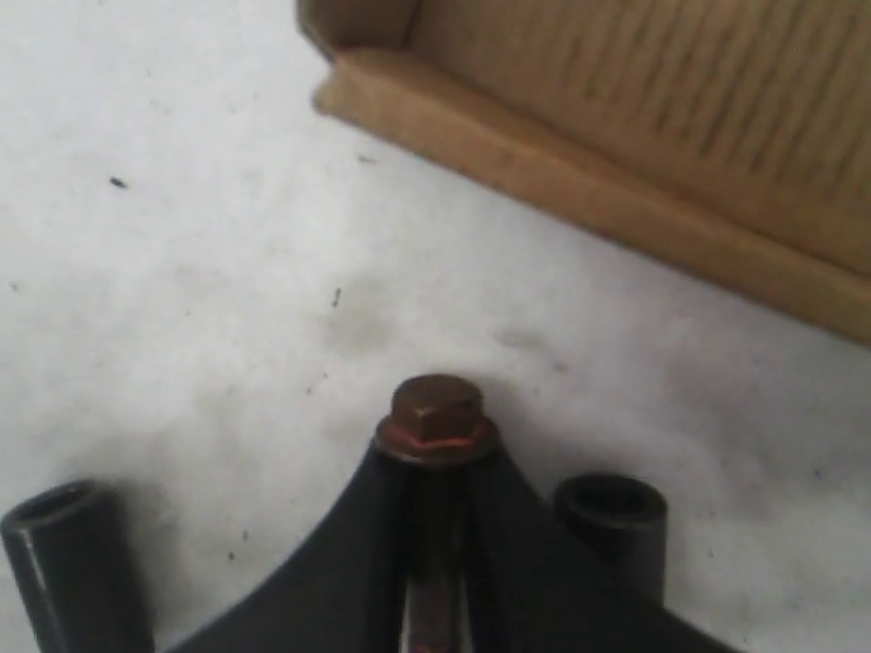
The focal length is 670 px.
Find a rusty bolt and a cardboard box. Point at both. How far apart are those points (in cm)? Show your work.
Rusty bolt: at (437, 427), depth ≈ 10.5 cm
Cardboard box: at (694, 129), depth ≈ 10.7 cm
Gap across the image ≈ 6.2 cm
Depth gap = 10.7 - 10.5 = 0.2 cm
Straight-line distance = √(gap across the image² + depth gap²) = √(6.2² + 0.2²) = 6.2 cm
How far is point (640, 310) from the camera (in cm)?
11.4
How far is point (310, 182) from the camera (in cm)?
11.4
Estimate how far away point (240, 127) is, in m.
0.113
